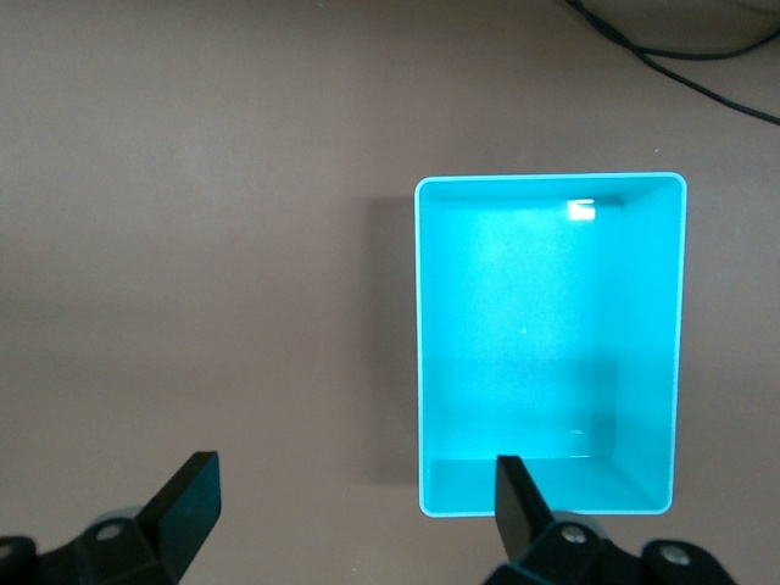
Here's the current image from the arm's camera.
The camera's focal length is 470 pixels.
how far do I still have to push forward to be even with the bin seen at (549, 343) 364mm
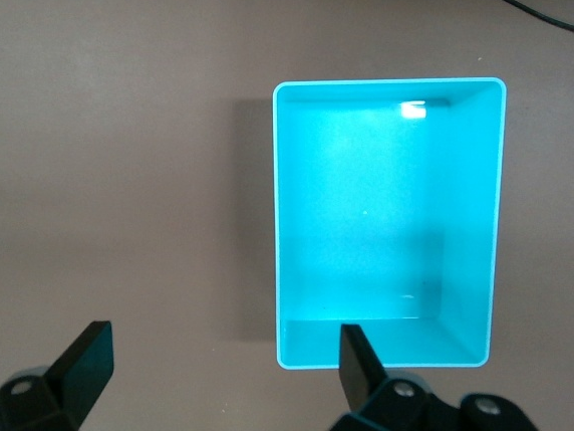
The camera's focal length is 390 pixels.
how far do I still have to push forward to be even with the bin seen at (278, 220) 249mm
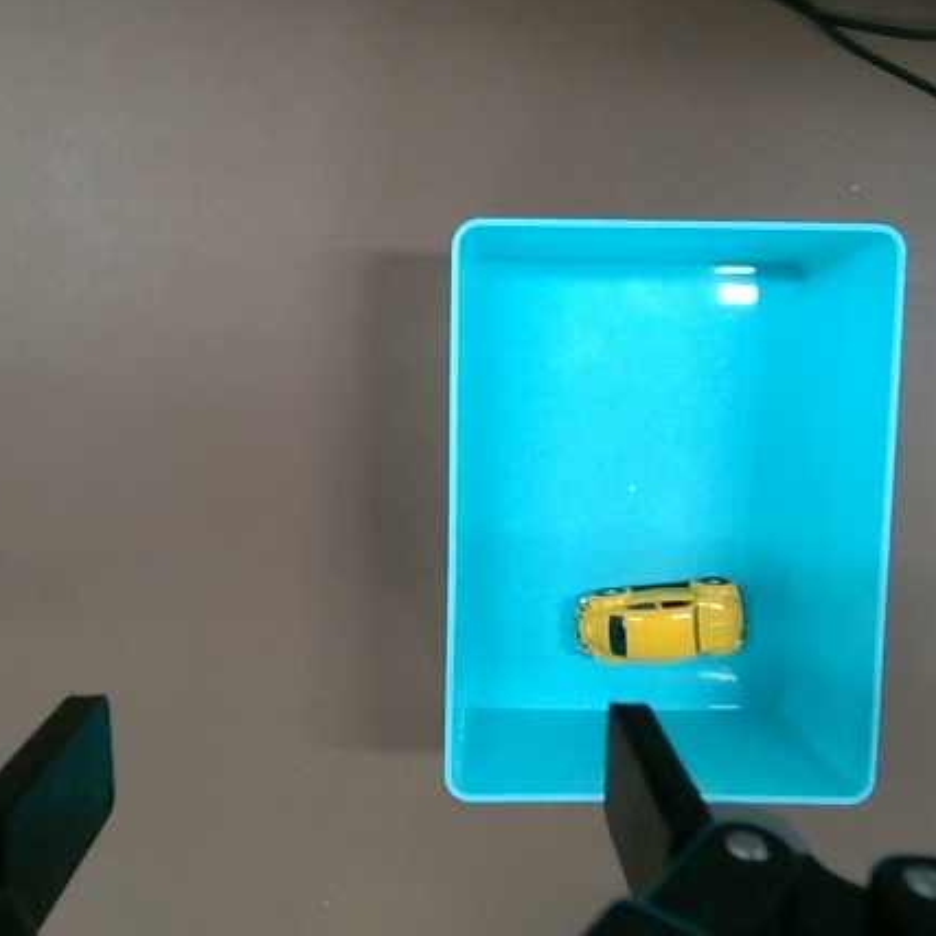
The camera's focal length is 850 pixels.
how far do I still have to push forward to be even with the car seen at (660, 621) 358mm
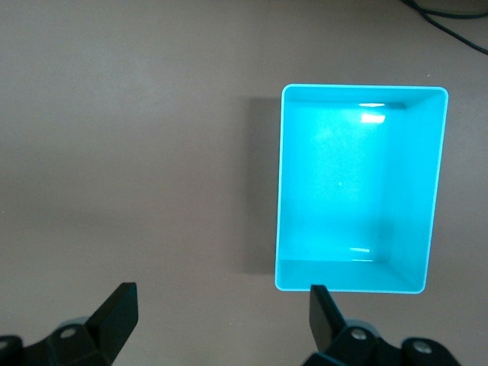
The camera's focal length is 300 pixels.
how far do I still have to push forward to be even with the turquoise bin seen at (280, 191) 297mm
